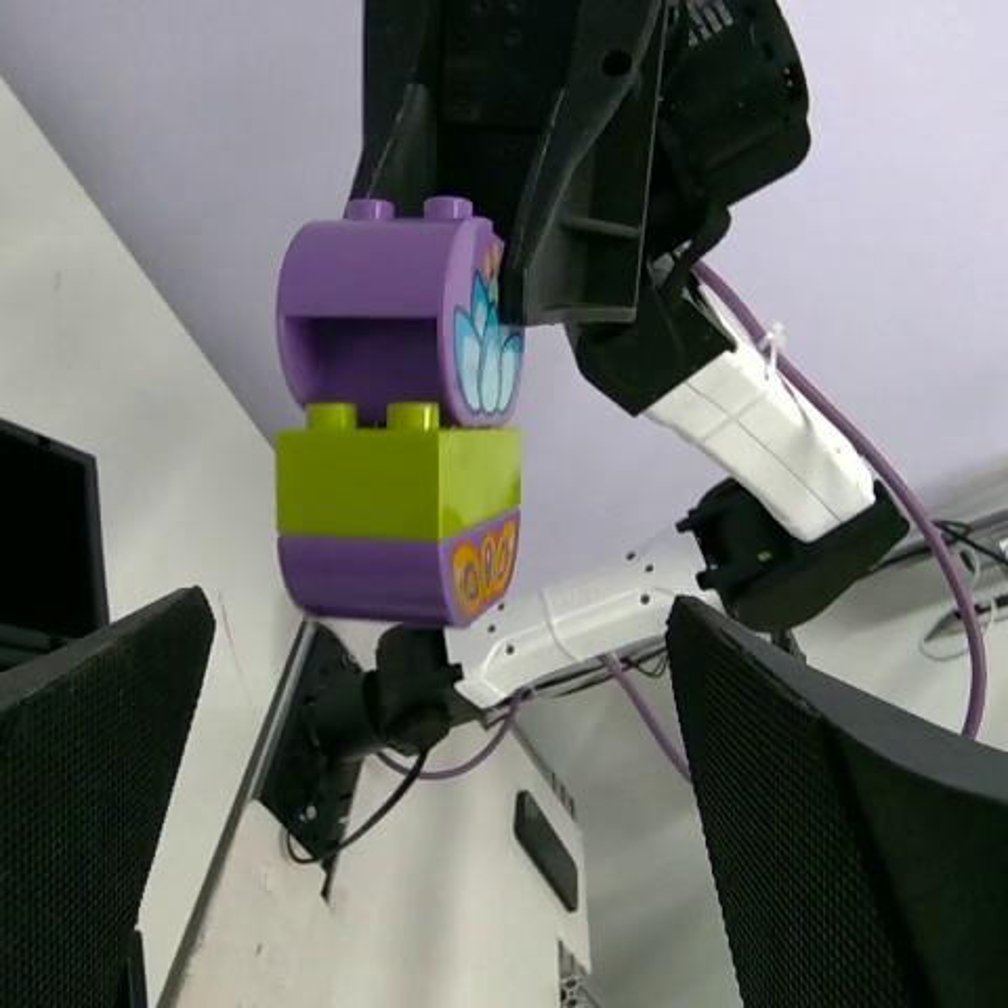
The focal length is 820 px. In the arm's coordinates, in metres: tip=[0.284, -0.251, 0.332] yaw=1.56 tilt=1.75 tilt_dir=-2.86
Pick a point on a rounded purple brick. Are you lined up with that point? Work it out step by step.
Rounded purple brick: at (395, 316)
Going straight down, the gripper lands at: (435, 606)
Error right in the image ≈ -0.045 m
Error up in the image ≈ 0.016 m
Image right, in the arm's axes = (cos(yaw), sin(yaw)) = (cos(1.56), sin(1.56)) = (0.011, 1.000)
Image up, in the arm's axes = (-sin(yaw), cos(yaw)) = (-1.000, 0.011)
Move = error right * image right + error up * image up = -0.045 * (0.011, 1.000) + 0.016 * (-1.000, 0.011) = (-0.016, -0.045) m
Target = tip + move = (0.284, -0.251) + (-0.016, -0.045) = (0.268, -0.296) m
Length of the move = sqrt((-0.016)^2 + (-0.045)^2) = 0.048 m
Lined up (within 0.02 m)? 0.048 >= 0.02, so no
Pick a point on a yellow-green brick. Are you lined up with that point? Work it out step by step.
Yellow-green brick: at (395, 479)
Going straight down, the gripper lands at: (435, 606)
Error right in the image ≈ -0.024 m
Error up in the image ≈ 0.004 m
Image right, in the arm's axes = (cos(yaw), sin(yaw)) = (cos(1.56), sin(1.56)) = (0.011, 1.000)
Image up, in the arm's axes = (-sin(yaw), cos(yaw)) = (-1.000, 0.011)
Move = error right * image right + error up * image up = -0.024 * (0.011, 1.000) + 0.004 * (-1.000, 0.011) = (-0.004, -0.024) m
Target = tip + move = (0.284, -0.251) + (-0.004, -0.024) = (0.280, -0.275) m
Length of the move = sqrt((-0.004)^2 + (-0.024)^2) = 0.024 m
Lined up (within 0.02 m)? 0.024 >= 0.02, so no
